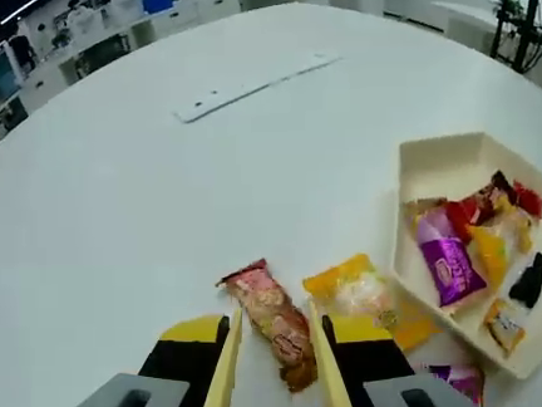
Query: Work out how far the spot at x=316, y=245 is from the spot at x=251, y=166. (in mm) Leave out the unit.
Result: 100
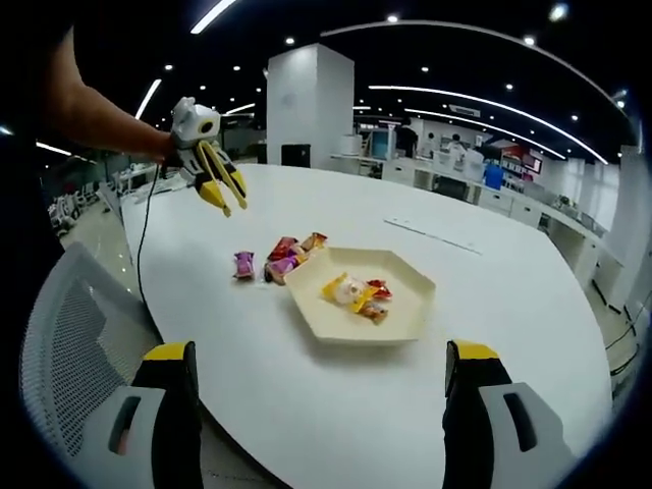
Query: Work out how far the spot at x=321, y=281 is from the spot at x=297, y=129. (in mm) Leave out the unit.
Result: 2938
